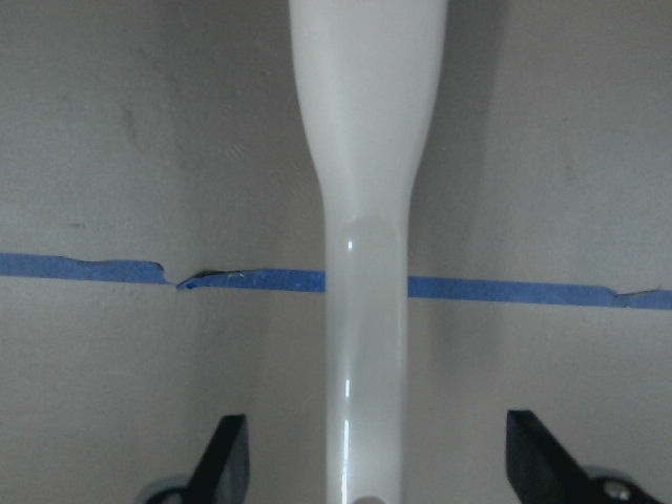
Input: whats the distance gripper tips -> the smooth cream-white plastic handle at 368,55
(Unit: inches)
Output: 4.5
